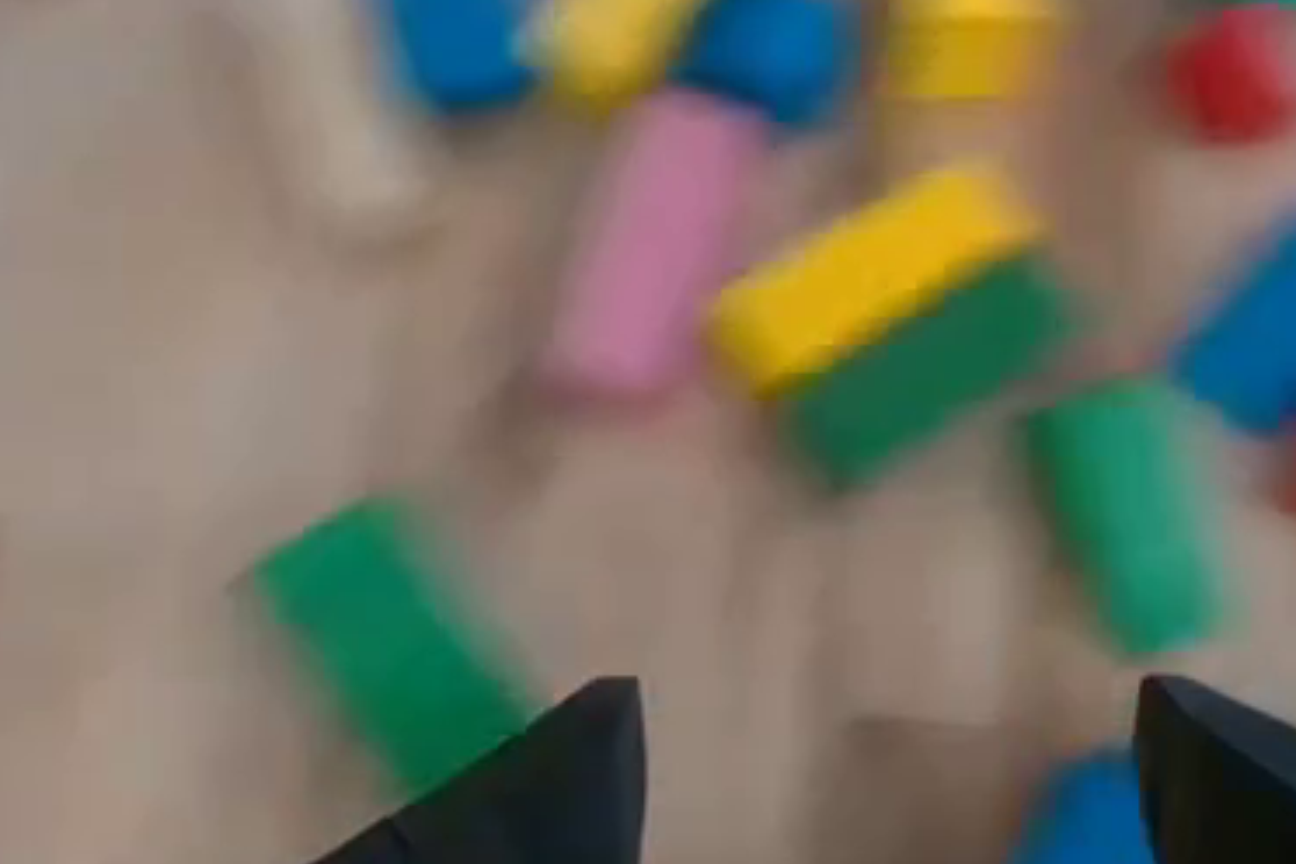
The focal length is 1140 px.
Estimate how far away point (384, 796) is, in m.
0.22
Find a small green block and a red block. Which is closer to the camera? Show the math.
Small green block: at (353, 590), depth ≈ 20.5 cm
Red block: at (1238, 85), depth ≈ 29.0 cm
Comparison: 20.5 < 29.0
Answer: small green block
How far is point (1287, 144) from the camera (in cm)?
30.8
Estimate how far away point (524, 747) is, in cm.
8.9
